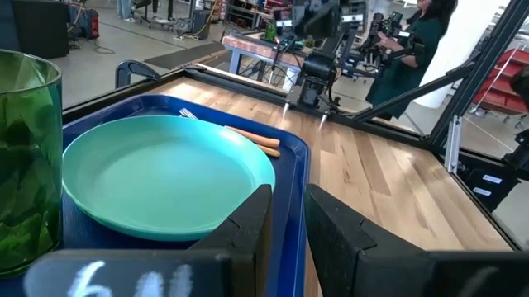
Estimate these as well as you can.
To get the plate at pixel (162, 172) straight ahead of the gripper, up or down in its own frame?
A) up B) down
B)
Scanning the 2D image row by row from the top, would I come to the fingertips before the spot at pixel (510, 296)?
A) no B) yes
B)
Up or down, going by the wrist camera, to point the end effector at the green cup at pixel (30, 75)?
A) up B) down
A)
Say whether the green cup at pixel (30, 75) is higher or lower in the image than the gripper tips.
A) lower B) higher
B)
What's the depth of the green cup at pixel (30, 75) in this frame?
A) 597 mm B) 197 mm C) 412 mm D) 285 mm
B)
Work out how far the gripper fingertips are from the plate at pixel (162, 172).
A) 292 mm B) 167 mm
A)
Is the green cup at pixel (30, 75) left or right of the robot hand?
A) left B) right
A)
